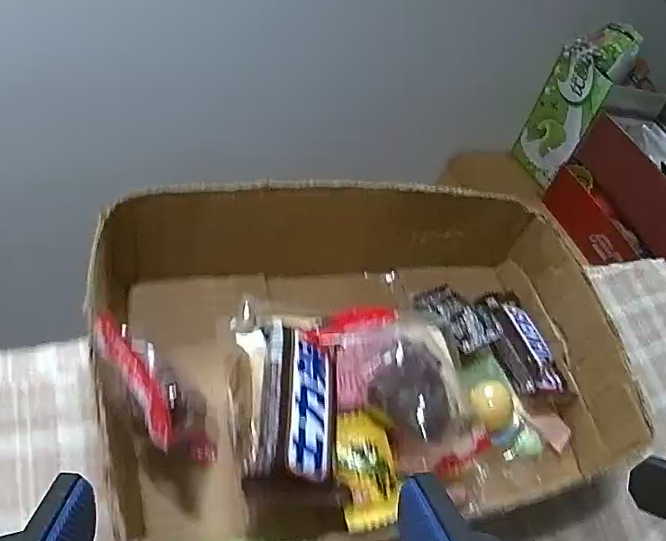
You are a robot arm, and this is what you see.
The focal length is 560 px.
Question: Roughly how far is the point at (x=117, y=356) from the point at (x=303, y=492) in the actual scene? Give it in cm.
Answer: Roughly 8.4 cm in a straight line.

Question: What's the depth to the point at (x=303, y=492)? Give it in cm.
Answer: Looks like 18.7 cm.

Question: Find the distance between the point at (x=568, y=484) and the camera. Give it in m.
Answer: Maybe 0.208 m.

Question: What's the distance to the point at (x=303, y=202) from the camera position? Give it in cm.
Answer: Looks like 28.5 cm.

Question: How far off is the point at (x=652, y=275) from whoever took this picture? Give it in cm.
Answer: The camera is 43.3 cm from the point at (x=652, y=275).

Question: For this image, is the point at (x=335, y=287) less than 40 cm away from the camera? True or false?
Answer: true

